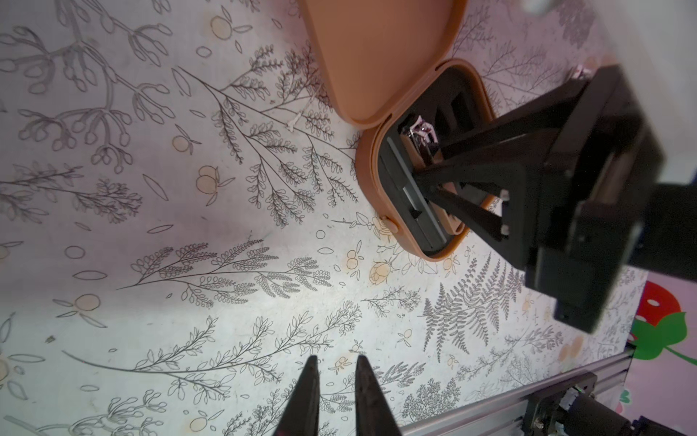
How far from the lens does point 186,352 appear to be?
0.131 metres

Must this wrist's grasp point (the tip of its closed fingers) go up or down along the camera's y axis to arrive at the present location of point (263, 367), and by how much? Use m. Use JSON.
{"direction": "down", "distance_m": 0.032}

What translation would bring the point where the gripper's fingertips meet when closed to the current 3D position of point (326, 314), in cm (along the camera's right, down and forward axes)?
(-0.9, 0.6, 7.0)

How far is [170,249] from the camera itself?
120mm

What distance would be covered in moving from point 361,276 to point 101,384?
0.147m

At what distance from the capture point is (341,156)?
0.149 metres

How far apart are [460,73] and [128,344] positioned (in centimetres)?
23.6

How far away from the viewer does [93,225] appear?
106 millimetres

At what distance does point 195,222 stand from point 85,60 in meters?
0.071

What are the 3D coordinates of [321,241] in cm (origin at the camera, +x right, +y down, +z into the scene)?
(-1.2, 0.9, 15.4)

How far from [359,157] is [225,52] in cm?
8.4

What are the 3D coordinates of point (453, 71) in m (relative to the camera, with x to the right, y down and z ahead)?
(0.072, -0.092, 0.155)

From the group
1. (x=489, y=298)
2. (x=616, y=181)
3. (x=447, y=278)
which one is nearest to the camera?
(x=616, y=181)

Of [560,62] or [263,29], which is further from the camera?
[560,62]

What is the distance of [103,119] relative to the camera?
10.1 centimetres

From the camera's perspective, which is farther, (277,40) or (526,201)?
(277,40)

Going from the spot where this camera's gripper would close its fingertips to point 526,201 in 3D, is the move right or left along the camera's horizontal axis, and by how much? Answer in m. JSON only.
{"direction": "right", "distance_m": 0.077}

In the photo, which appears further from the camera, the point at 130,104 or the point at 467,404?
the point at 467,404

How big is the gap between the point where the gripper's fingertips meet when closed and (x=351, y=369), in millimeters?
102

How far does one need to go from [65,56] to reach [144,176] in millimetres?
46

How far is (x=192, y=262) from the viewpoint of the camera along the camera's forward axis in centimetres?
12.5

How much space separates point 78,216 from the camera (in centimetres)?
10.3

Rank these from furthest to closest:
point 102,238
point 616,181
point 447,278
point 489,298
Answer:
1. point 489,298
2. point 447,278
3. point 102,238
4. point 616,181

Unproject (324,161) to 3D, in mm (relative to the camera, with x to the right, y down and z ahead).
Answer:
(-9, -36, 146)

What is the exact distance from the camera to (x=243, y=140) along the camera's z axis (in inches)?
4.91

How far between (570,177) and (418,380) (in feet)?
0.649

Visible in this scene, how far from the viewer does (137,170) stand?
10.9 centimetres
